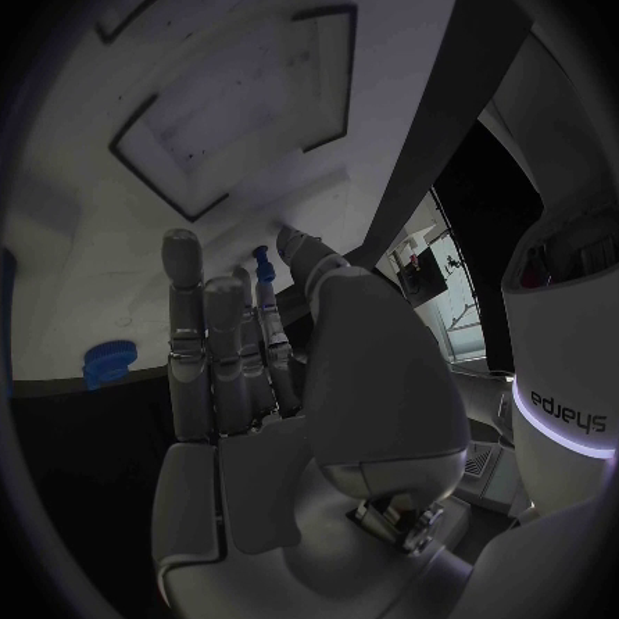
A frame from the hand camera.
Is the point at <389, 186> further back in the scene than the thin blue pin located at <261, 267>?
Yes.
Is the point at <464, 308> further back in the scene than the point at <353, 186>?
Yes.
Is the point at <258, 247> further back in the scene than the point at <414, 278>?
No.
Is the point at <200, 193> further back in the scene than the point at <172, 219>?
No.
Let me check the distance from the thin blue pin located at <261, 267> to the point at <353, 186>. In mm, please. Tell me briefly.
The distance is about 82 mm.
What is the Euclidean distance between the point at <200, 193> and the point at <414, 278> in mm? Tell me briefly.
Best guess: 1788 mm.
